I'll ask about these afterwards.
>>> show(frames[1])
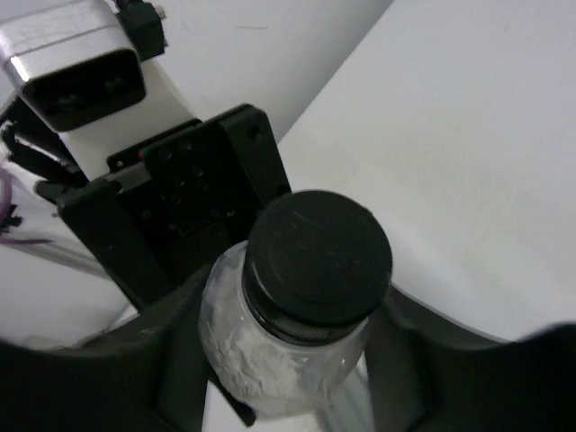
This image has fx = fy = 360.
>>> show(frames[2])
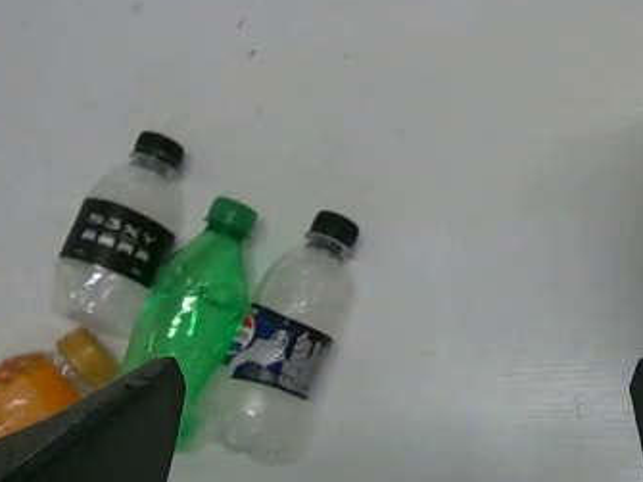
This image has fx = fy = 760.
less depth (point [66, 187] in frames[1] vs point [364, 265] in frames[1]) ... Point [364, 265] in frames[1]
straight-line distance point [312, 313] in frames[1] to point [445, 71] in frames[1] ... 0.55m
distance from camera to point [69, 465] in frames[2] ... 0.11m
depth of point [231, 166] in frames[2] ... 0.54m
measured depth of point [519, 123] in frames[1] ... 0.41m
